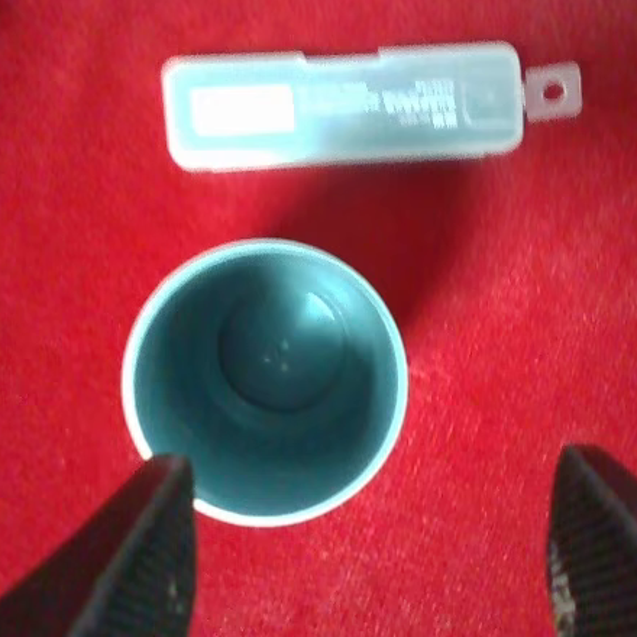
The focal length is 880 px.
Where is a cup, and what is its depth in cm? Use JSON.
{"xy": [264, 369], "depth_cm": 32.2}
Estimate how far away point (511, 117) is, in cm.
30.8
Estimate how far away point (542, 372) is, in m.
0.327
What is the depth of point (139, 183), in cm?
31.7
